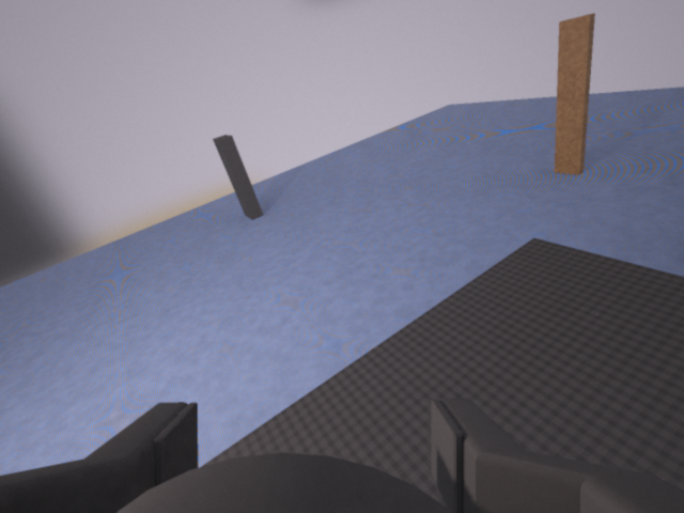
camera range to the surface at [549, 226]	189 centimeters
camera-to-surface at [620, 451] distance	29 centimeters
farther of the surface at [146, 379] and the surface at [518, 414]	the surface at [146, 379]
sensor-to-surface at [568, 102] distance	218 centimeters
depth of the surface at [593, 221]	182 centimeters
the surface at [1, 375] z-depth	203 centimeters
